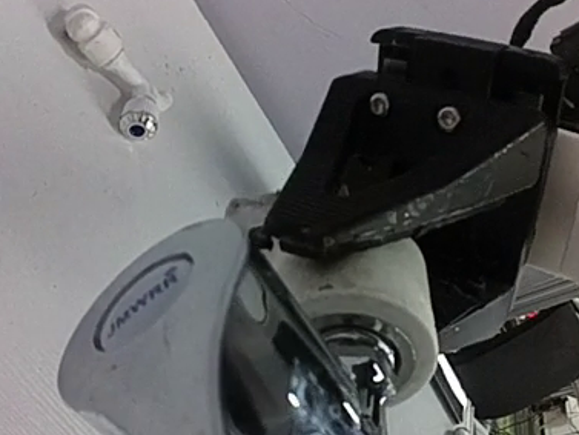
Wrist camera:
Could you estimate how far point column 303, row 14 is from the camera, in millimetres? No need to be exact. around 713 mm
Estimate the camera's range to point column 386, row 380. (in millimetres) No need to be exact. around 105 mm
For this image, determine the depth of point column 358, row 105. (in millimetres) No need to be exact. around 140 mm
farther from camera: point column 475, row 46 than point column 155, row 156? no
